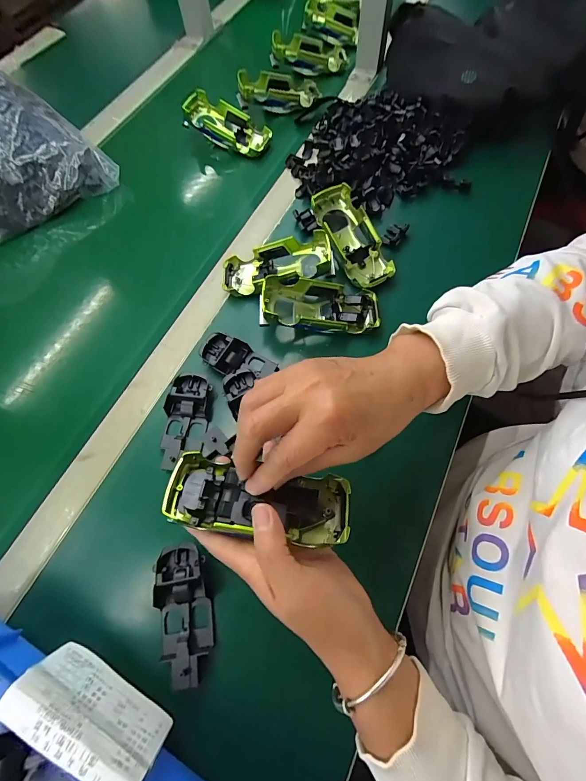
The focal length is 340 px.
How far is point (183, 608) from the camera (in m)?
0.278
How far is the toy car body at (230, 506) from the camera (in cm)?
25.7
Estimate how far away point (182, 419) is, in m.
0.343
